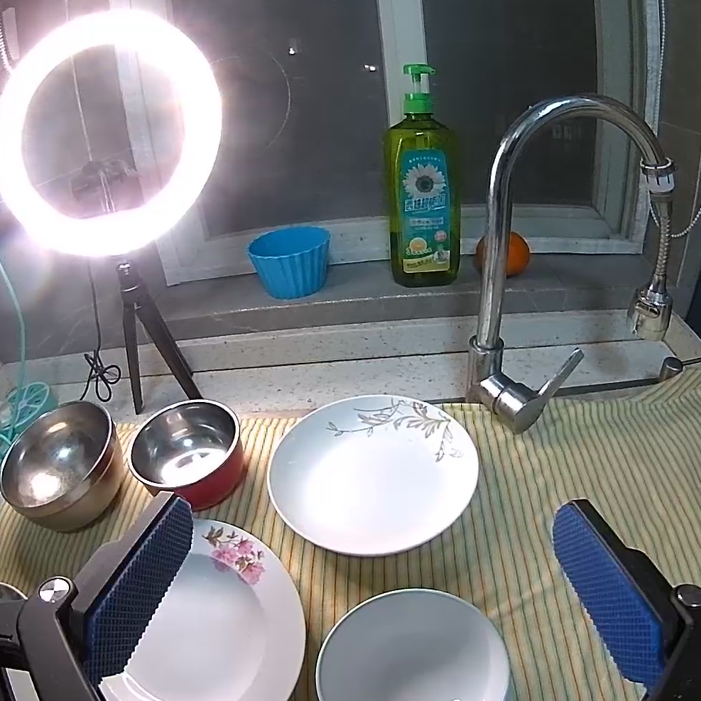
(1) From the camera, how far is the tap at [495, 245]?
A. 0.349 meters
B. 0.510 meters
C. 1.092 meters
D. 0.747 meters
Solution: A. 0.349 meters
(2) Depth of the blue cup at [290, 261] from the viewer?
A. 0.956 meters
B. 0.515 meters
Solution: B. 0.515 meters
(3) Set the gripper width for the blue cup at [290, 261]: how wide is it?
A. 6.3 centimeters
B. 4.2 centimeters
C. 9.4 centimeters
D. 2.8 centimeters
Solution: C. 9.4 centimeters
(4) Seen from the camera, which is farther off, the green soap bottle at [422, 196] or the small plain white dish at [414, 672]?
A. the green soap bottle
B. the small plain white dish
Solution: A. the green soap bottle
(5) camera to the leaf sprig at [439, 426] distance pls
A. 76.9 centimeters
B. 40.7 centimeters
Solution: B. 40.7 centimeters
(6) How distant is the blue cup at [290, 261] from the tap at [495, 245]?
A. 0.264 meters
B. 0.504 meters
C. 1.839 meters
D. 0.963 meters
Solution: A. 0.264 meters
